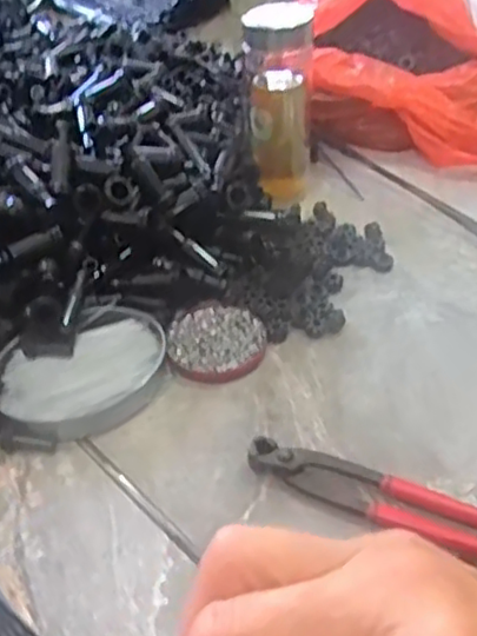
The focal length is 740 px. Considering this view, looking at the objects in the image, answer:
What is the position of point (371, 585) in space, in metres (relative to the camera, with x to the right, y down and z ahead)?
(0.031, 0.063, 0.169)

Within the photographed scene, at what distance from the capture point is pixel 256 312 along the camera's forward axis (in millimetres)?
625

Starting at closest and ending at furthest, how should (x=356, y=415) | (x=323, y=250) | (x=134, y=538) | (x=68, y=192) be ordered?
(x=134, y=538), (x=356, y=415), (x=68, y=192), (x=323, y=250)

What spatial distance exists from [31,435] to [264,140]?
14.40 inches

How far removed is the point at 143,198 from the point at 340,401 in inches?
9.84

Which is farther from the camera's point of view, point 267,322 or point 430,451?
point 267,322

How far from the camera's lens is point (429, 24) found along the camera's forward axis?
89.2 cm

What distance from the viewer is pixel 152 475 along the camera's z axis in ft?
1.686

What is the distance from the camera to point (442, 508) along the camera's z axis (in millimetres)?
471

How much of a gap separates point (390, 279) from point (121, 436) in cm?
28.1

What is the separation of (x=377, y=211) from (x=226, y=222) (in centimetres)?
16.3

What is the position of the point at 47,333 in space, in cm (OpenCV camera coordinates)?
(-14.5, 1.2, 56.7)

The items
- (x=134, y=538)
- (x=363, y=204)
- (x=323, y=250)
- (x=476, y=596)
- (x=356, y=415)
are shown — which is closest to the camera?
(x=476, y=596)

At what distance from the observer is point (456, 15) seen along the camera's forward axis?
35.04 inches

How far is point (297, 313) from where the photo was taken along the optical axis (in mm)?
626

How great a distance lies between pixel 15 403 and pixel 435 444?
0.307 metres

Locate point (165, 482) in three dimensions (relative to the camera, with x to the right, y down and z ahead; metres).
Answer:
(-0.051, 0.114, 0.510)

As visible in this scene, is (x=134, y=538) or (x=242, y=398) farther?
(x=242, y=398)

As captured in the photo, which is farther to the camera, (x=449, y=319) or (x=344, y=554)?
(x=449, y=319)

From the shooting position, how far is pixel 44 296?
0.561 metres

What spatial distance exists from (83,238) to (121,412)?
151mm

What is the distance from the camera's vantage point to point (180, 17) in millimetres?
1088

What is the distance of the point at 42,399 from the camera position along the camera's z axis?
55.1 centimetres
